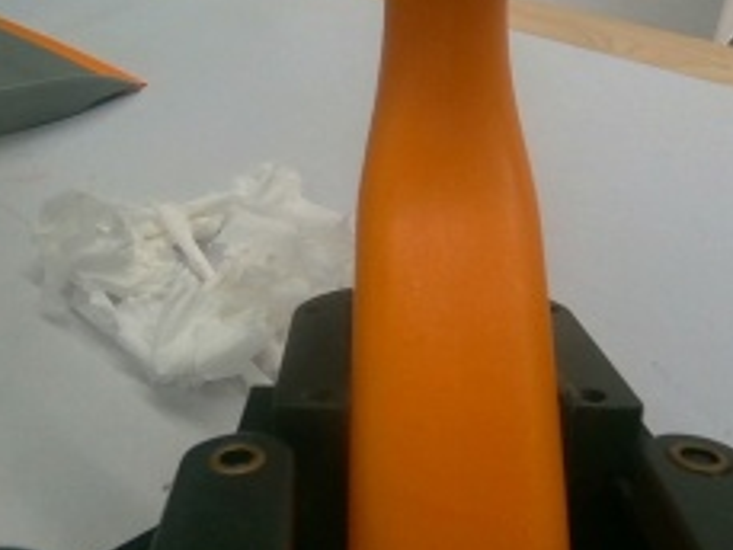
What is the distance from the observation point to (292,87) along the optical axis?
40.1cm

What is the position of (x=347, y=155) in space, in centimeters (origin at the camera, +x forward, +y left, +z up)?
(34.6, 1.0, 5.9)

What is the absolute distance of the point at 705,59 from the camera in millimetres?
448

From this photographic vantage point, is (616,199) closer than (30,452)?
No

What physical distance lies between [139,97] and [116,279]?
0.188 meters

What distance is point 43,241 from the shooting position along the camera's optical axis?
270 millimetres

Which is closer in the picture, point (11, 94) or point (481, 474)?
point (481, 474)

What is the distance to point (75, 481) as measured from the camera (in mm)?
210

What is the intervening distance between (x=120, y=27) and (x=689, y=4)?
154.6 centimetres

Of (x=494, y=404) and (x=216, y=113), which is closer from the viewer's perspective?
(x=494, y=404)

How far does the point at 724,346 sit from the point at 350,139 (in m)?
0.199

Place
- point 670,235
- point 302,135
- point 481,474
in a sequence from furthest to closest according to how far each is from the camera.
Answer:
point 302,135 → point 670,235 → point 481,474

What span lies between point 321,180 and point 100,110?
0.489ft

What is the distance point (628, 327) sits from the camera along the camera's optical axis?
0.251 meters

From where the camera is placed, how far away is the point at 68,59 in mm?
438

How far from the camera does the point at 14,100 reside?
365mm

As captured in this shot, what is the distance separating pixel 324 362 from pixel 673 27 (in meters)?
1.855

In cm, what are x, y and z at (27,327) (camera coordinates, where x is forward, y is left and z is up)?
(26.2, 12.9, -2.0)

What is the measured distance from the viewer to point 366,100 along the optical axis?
38.7cm

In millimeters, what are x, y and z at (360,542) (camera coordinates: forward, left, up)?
(68, 1, -27)

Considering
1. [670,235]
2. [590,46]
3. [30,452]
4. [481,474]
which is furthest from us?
[590,46]

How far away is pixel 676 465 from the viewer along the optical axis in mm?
70

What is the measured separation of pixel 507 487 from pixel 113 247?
8.11 inches
